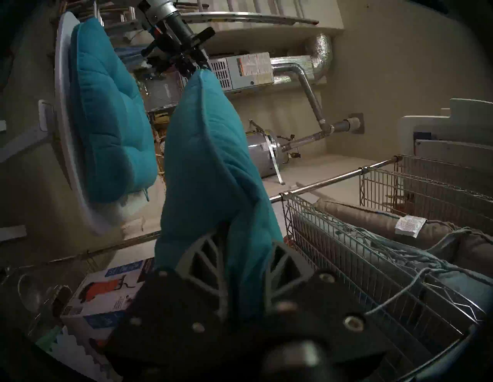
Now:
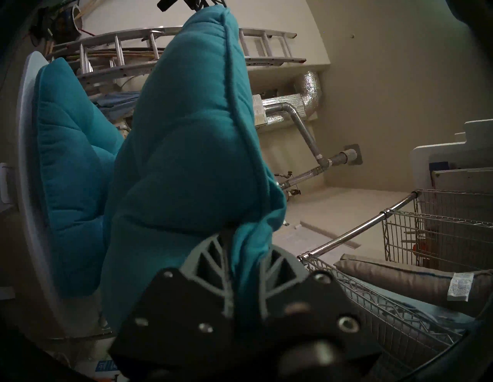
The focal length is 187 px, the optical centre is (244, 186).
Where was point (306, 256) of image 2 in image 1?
[286, 193]
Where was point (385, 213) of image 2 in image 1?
[363, 169]
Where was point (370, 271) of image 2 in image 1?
[337, 209]
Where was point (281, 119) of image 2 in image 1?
[289, 79]
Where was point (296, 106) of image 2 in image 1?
[305, 68]
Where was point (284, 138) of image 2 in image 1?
[291, 100]
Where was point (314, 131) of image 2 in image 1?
[321, 96]
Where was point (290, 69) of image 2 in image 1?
[303, 30]
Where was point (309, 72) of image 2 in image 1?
[321, 35]
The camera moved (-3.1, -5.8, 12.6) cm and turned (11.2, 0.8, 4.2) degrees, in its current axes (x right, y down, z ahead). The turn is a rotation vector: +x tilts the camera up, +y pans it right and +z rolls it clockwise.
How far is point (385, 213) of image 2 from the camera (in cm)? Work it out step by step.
Same point in image 1: (363, 169)
Lens distortion: too large to triangulate
Estimated depth ~ 62.8 cm
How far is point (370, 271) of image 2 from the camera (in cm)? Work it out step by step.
Same point in image 1: (337, 209)
Lens distortion: too large to triangulate
Estimated depth ~ 45.0 cm
